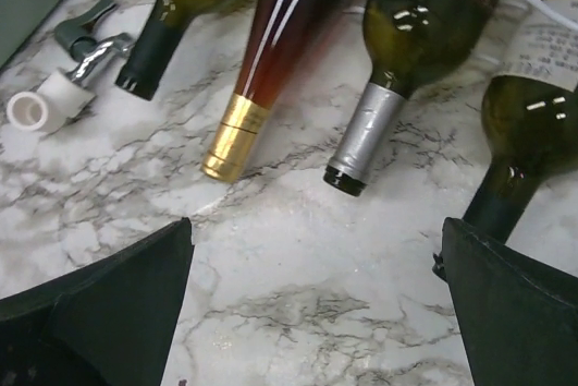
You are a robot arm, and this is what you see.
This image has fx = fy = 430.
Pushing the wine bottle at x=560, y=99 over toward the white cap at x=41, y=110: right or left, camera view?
Left.
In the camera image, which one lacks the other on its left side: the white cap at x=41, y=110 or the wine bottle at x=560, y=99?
The white cap.
